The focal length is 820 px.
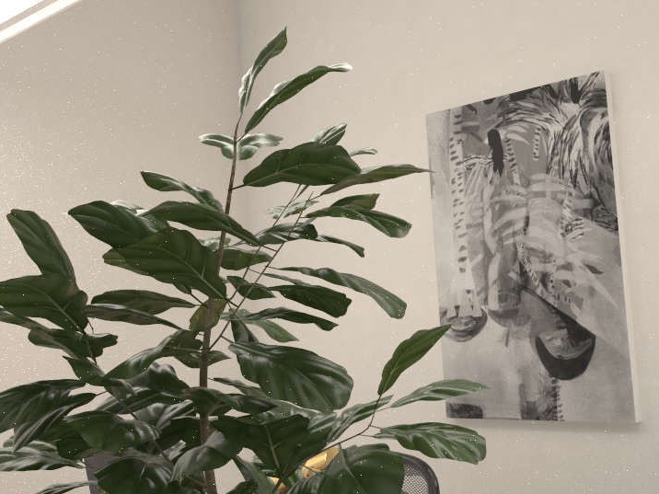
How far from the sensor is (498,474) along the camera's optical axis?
118 inches

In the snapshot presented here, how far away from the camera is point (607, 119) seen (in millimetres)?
2729

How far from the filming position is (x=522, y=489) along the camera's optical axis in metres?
2.93

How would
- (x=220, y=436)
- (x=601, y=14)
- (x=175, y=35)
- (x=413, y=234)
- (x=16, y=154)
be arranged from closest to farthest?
(x=220, y=436) → (x=601, y=14) → (x=16, y=154) → (x=413, y=234) → (x=175, y=35)

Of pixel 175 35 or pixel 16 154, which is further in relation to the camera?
pixel 175 35

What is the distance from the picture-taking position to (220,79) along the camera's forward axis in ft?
12.8

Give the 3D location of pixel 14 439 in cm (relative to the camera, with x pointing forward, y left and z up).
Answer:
(75, 29, -18)

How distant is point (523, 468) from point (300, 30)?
2.14 m

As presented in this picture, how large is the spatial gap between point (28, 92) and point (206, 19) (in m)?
1.05

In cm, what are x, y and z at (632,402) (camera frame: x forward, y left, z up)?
(263, -99, -51)

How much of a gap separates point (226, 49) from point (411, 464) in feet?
7.46

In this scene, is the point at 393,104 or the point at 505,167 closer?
the point at 505,167

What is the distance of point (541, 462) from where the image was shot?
2.89 meters

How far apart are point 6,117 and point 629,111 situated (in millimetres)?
2223

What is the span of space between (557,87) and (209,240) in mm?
2157

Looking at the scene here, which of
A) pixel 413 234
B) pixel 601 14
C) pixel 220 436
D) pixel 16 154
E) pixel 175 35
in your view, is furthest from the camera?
pixel 175 35

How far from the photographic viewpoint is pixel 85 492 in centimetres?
312

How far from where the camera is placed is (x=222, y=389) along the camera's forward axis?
3.68 meters

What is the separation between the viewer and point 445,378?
10.2 feet

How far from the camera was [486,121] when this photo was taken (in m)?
3.04

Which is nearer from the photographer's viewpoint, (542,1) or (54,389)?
(54,389)

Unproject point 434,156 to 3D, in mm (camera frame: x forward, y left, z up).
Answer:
(3181, -412, 352)

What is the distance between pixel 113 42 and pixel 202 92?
485 mm
